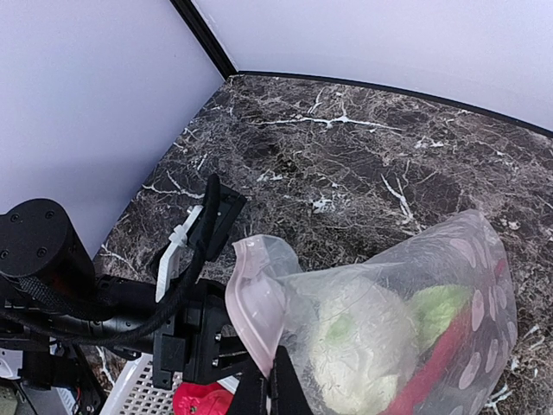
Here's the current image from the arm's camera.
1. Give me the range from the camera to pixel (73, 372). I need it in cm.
40.3
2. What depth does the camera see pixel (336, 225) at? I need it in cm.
38.1
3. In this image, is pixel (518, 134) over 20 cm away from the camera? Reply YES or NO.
YES
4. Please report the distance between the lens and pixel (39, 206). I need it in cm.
14.7
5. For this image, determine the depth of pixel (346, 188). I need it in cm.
40.1
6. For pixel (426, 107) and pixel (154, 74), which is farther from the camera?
pixel (154, 74)
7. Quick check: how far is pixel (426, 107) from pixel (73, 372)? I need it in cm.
76.2
